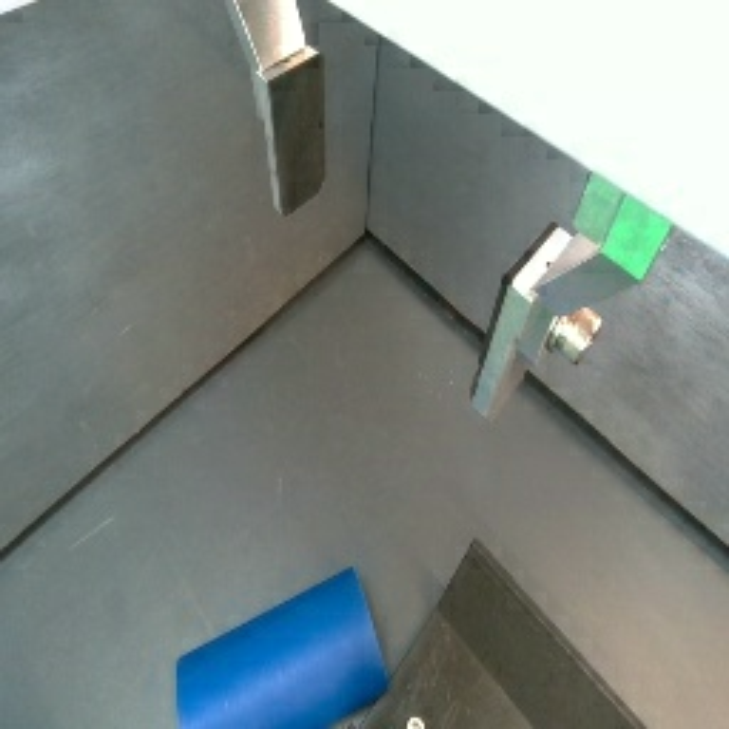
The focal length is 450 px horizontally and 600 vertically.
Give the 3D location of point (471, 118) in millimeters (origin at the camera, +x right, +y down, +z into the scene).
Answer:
(93, -150, 356)

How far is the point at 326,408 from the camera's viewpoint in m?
0.33

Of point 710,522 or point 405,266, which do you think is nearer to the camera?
point 710,522

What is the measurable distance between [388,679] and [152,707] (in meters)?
0.13

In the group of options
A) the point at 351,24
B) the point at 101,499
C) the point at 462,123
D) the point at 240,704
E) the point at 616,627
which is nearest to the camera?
the point at 240,704

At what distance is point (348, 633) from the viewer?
8.95 inches

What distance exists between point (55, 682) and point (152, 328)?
0.17m

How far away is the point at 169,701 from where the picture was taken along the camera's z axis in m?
0.24

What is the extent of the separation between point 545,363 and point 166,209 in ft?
0.94

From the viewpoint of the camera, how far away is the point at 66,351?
291mm

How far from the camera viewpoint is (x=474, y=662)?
0.812 feet

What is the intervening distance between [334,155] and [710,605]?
1.170 feet

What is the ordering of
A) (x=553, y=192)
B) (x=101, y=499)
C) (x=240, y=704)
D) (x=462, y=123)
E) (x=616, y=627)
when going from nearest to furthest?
(x=240, y=704), (x=616, y=627), (x=101, y=499), (x=553, y=192), (x=462, y=123)

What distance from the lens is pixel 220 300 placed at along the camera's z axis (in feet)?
1.12

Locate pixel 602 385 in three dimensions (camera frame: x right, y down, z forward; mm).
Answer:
(172, 9, 308)

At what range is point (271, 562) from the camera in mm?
280

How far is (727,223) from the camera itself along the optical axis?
0.06m

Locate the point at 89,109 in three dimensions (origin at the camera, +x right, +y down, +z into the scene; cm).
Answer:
(-17.5, -12.8, 29.1)

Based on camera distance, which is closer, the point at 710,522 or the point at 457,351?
the point at 710,522

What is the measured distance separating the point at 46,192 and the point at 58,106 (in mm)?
42

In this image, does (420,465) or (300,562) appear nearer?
(300,562)

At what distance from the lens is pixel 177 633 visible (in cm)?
26.1
